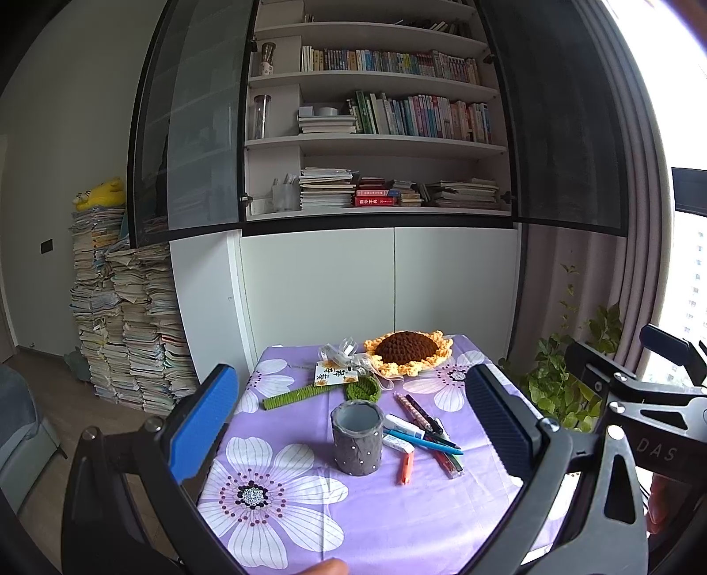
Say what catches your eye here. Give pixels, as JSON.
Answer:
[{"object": "table", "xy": [397, 522]}]

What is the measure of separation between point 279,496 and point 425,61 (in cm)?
148.7

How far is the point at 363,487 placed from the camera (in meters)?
0.308

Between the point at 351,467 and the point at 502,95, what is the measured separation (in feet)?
4.278

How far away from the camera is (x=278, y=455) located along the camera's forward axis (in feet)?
1.193

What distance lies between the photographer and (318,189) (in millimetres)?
888

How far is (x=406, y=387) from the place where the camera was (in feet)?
1.793

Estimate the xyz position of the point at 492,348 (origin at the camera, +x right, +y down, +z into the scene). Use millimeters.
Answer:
(605, 260, 1064)

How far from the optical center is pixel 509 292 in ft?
3.279

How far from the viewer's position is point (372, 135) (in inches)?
32.88

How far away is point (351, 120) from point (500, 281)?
836 mm

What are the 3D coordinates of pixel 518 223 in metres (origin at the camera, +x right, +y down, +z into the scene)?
(0.660, -0.264, 0.928)

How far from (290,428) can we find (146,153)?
0.572 m

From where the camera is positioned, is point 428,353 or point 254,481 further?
point 428,353

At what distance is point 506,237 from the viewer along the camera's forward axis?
0.931m

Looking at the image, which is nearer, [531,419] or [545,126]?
[531,419]

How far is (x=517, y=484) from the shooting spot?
0.859 feet

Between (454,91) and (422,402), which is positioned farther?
(454,91)
